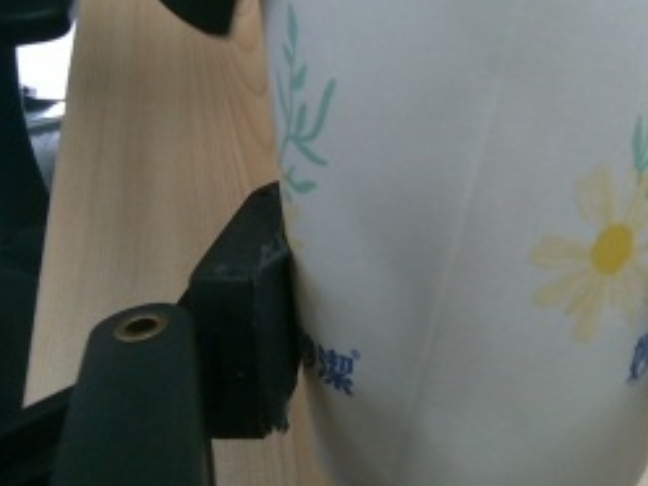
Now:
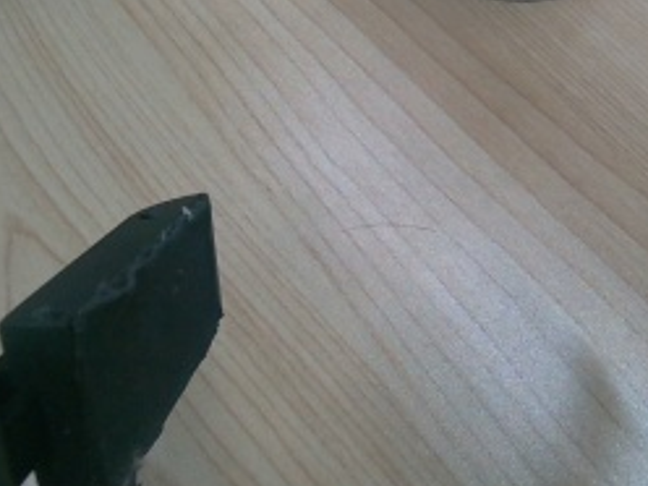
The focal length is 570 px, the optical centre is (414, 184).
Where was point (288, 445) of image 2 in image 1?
out of view
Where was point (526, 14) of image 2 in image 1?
out of view
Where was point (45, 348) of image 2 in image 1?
on the gripper
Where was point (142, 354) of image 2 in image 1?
on the gripper
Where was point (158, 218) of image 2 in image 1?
on the gripper
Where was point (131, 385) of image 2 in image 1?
on the gripper
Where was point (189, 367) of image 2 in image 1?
on the gripper
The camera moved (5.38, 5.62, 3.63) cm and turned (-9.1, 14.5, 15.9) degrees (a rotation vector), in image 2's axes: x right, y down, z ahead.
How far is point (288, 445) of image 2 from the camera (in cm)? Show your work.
Same point in image 1: out of view, so can't triangulate
Estimated depth ≈ 12.0 cm
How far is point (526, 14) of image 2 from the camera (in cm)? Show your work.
Same point in image 1: out of view, so can't triangulate
Estimated depth ≈ 18.5 cm
